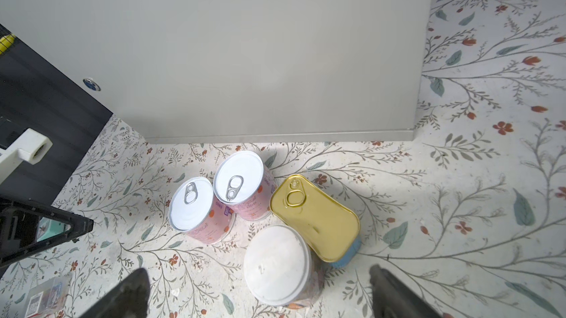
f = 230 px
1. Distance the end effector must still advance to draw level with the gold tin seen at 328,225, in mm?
Around 113 mm
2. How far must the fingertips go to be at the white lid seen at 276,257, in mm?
Around 125 mm
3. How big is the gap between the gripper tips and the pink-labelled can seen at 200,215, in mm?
Around 215 mm
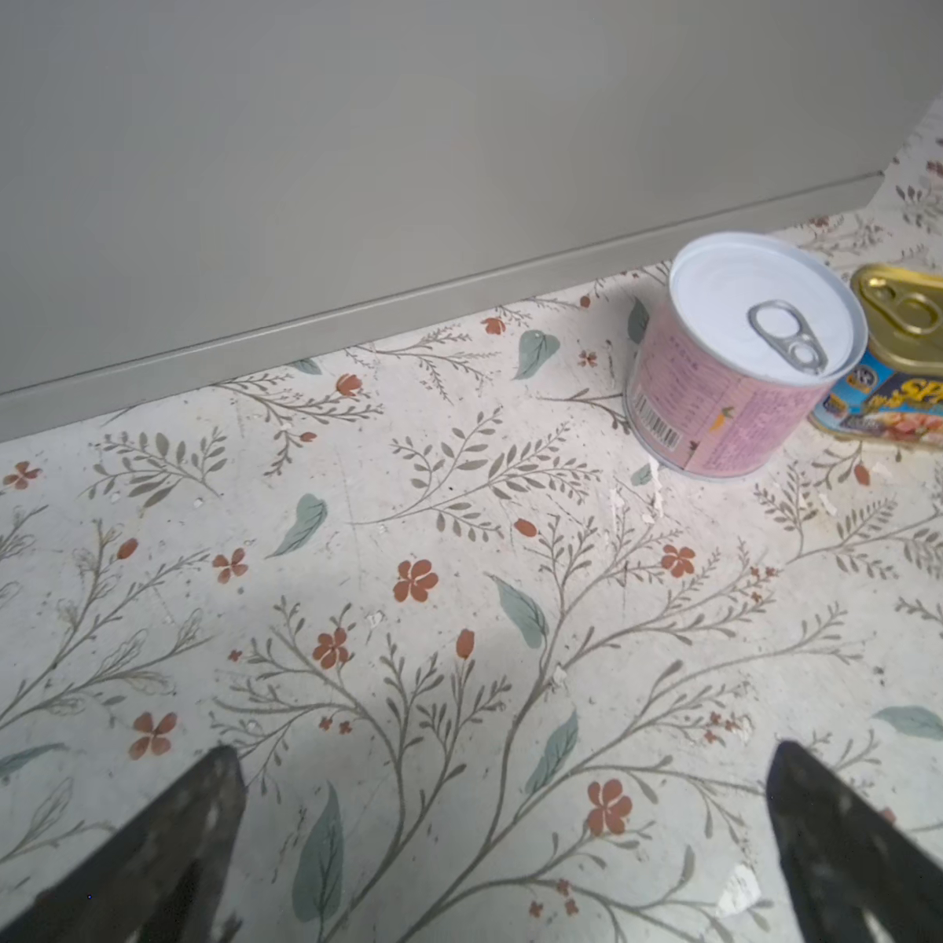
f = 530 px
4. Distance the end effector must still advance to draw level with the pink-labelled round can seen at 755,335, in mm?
Around 130 mm
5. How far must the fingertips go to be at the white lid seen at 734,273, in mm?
Around 192 mm
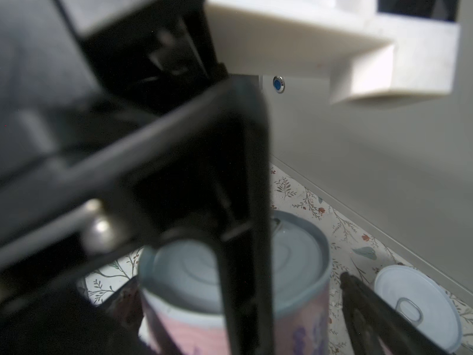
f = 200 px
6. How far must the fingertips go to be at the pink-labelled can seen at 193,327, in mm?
Around 51 mm
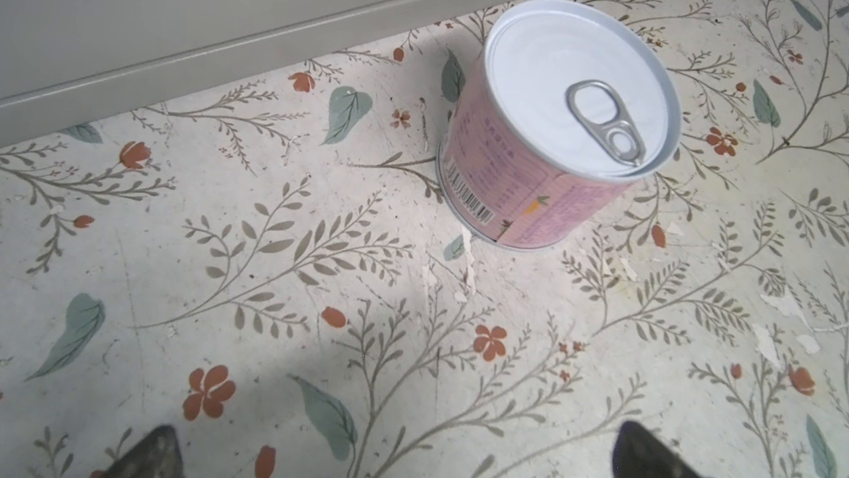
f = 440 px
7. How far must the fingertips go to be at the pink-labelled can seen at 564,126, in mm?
Around 107 mm
